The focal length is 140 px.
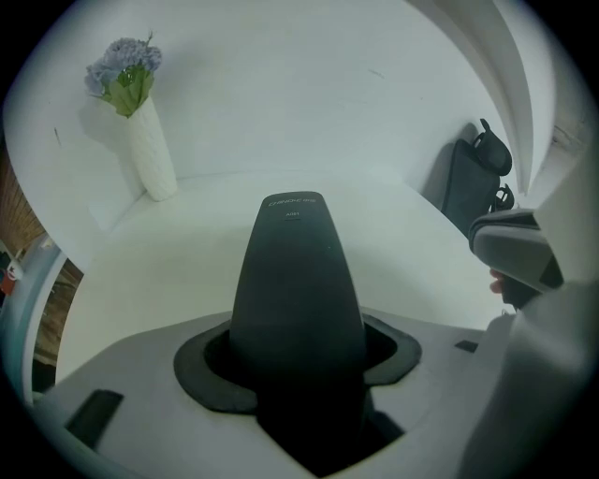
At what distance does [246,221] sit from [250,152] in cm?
20.8

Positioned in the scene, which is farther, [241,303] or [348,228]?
[348,228]

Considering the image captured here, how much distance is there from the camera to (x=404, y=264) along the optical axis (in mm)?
175

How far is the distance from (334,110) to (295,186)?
209 millimetres

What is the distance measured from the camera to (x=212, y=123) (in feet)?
0.75

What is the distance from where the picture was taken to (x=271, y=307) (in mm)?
67

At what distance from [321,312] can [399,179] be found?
0.56 meters

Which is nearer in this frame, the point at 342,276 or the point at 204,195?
the point at 342,276

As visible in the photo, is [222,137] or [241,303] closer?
[241,303]

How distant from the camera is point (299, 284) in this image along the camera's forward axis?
0.240ft

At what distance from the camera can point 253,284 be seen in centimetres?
7.6

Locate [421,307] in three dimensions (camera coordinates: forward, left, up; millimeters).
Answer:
(130, -147, -83)

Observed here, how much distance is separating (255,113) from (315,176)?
0.661 ft

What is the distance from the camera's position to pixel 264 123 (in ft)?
0.84

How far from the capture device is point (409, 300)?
0.14 meters

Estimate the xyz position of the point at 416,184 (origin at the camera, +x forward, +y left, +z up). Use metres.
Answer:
(0.450, -0.460, 0.215)

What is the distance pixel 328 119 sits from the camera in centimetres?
27.0

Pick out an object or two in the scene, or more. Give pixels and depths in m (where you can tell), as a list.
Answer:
- vase (150, 153)
- telephone (297, 281): 0.075 m
